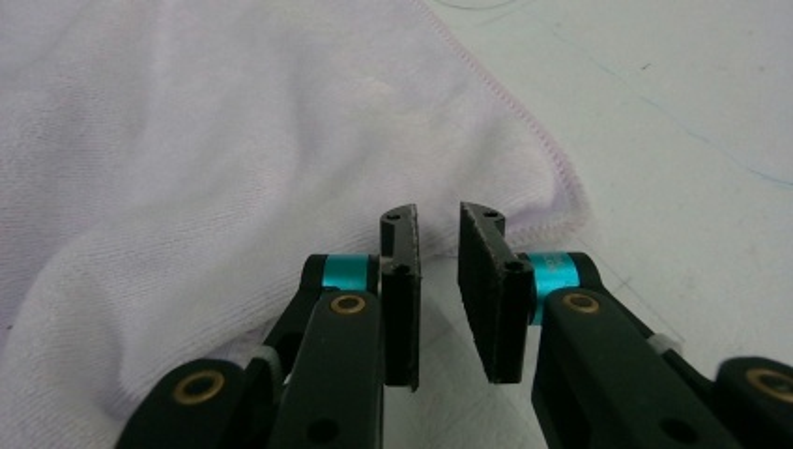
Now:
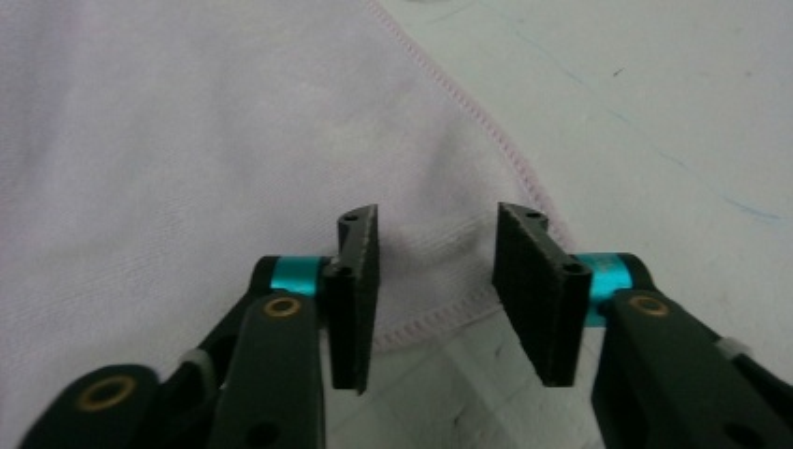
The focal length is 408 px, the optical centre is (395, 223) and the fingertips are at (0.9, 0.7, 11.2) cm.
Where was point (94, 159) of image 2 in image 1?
[188, 134]
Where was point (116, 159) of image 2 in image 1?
[208, 135]
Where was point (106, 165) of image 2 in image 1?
[198, 139]
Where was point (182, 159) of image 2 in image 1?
[266, 137]
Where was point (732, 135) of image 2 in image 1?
[750, 117]
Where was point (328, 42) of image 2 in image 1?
[390, 46]
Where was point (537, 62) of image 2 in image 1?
[574, 58]
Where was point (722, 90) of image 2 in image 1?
[739, 81]
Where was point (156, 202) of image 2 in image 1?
[244, 171]
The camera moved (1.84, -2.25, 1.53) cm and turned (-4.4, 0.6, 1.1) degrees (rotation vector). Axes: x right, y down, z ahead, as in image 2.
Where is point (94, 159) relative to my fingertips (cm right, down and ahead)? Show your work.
Match in image 1: (188, 134)
Lens distortion: small
Without the rotation = (188, 134) rotated by (4.4, -0.6, -1.1) degrees = (176, 104)
Parallax in x = 176 - 94 = 82 px
Pixels from centre = 176 - 395 = -219 px
Depth = (focal length * move right - pixels from centre * move ahead) / parallax = (408 * 1.84 - (-219) * 1.53) / 82 = (750.72 - (-335.07)) / 82 = 1085.79 / 82 = 13.2 cm
Right of the camera = (x - centre x) * depth / focal length = (94 - 395) * 13.2 / 408 = -9.7 cm
Down from the camera = (y - centre y) * depth / focal length = (159 - 223) * 13.2 / 408 = -2.1 cm
From the fingertips = (right, down, depth) - fingertips = (-9.7, -2.1, 13.2) - (0.9, 0.7, 11.2) = (-10.6, -2.8, 2.0) cm
Between the fingers? no
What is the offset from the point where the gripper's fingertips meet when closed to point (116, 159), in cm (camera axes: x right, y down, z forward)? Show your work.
Match in image 1: (208, 135)
Lens distortion: small
Without the rotation = (208, 135) rotated by (4.4, -0.6, -1.1) degrees = (197, 105)
Parallax in x = 197 - 116 = 81 px
Pixels from centre = 197 - 395 = -198 px
Depth = (focal length * move right - pixels from centre * move ahead) / parallax = (408 * 1.84 - (-198) * 1.53) / 81 = (750.72 - (-302.94)) / 81 = 1053.66 / 81 = 13.0 cm
Right of the camera = (x - centre x) * depth / focal length = (116 - 395) * 13.0 / 408 = -8.9 cm
Down from the camera = (y - centre y) * depth / focal length = (159 - 223) * 13.0 / 408 = -2.0 cm
From the fingertips = (right, down, depth) - fingertips = (-8.9, -2.0, 13.0) - (0.9, 0.7, 11.2) = (-9.8, -2.7, 1.8) cm
Between the fingers? no
